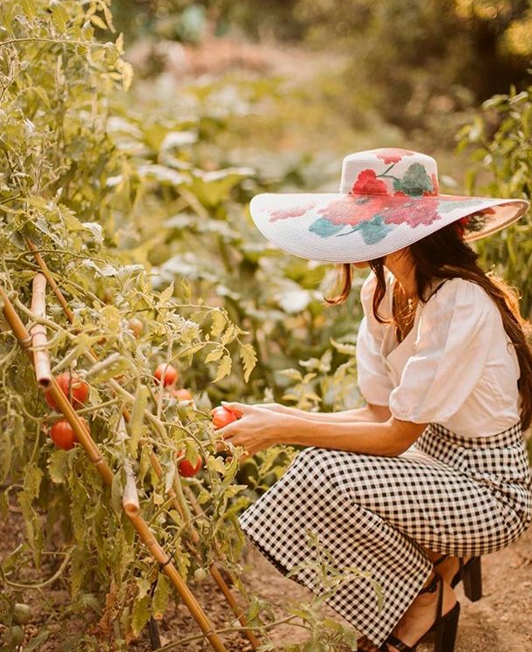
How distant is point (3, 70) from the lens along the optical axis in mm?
1830

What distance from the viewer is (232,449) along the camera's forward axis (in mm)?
1436

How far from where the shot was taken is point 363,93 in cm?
743

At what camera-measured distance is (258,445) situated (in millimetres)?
1635

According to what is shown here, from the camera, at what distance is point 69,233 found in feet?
5.00

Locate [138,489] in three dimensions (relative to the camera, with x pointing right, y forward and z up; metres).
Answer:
(-0.23, 1.50, -0.29)

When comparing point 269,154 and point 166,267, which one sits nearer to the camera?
point 166,267

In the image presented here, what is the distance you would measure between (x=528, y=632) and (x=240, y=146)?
5580mm

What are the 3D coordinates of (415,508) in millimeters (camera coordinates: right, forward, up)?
(300, 1661, -366)

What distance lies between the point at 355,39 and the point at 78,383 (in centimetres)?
655

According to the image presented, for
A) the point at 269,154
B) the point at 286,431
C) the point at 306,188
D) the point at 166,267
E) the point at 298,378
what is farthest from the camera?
the point at 269,154

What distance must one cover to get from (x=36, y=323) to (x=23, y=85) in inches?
28.5

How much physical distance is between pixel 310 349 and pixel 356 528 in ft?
3.86

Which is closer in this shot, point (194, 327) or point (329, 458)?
point (194, 327)

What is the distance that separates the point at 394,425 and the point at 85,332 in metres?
0.76

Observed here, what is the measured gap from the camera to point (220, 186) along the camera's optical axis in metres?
3.55

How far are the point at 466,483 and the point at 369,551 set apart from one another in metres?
0.24

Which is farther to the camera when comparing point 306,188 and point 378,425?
point 306,188

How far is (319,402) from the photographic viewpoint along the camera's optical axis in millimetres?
2484

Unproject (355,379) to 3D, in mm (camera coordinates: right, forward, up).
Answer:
(241, 2236, -143)

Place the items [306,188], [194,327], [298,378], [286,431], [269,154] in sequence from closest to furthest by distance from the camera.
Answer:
[194,327]
[286,431]
[298,378]
[306,188]
[269,154]

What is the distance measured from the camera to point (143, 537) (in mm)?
1254

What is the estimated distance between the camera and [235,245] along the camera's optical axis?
311 centimetres
